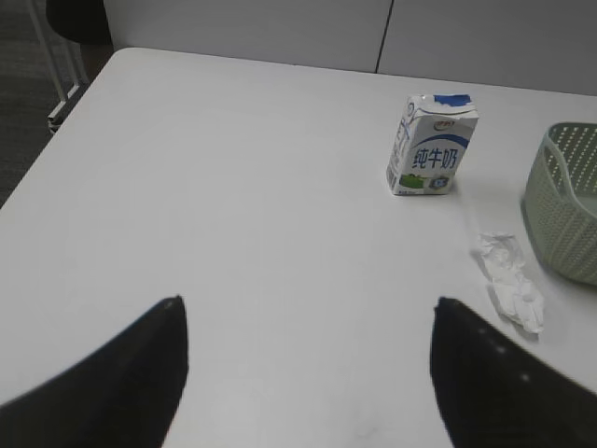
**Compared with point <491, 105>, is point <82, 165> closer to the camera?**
Yes

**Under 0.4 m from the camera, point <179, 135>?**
No

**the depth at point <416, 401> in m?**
About 0.360 m

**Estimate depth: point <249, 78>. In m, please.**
About 0.669 m

